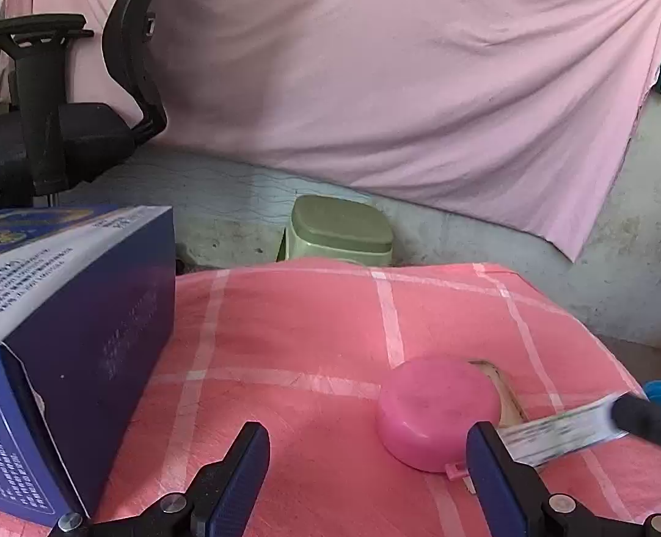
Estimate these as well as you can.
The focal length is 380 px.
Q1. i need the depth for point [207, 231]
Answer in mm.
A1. 1052 millimeters.

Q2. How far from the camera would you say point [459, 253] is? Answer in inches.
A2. 44.4 inches.

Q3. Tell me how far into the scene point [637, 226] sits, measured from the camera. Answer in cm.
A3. 106.0 centimeters.

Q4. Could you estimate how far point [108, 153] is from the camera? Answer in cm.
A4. 51.7 centimeters.

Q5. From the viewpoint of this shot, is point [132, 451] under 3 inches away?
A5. No.

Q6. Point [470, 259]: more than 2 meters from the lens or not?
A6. No.

